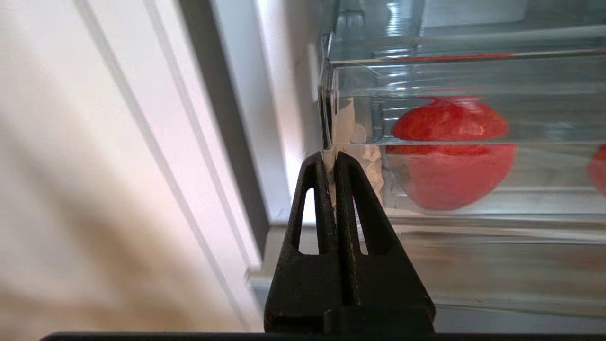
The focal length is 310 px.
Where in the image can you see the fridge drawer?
(473, 210)

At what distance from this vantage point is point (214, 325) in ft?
1.668
